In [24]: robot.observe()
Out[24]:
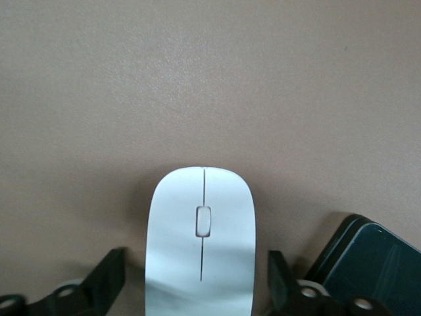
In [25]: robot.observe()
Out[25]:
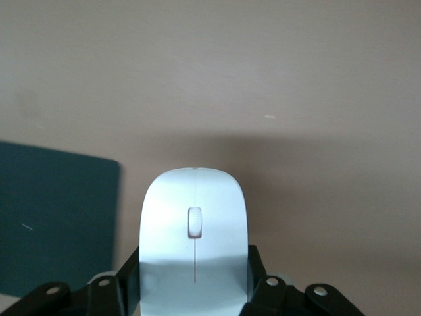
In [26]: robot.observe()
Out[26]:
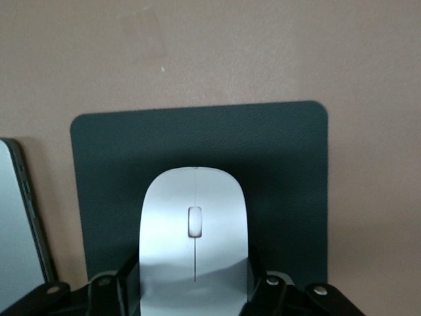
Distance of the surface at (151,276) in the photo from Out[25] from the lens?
5.4 in
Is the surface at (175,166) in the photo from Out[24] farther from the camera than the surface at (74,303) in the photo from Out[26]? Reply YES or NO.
YES
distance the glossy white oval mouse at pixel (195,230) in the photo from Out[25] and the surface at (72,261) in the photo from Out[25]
10.1 in
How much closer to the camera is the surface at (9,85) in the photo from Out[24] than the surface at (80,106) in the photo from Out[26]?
0.9 in
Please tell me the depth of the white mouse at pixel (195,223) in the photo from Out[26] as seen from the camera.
5.5 in
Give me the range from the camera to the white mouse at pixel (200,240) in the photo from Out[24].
5.2 in
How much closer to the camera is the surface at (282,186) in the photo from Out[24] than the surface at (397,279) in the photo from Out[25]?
5.2 in
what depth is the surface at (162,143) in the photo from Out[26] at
6.3 in
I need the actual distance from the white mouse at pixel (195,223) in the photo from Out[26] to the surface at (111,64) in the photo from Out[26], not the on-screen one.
4.3 in
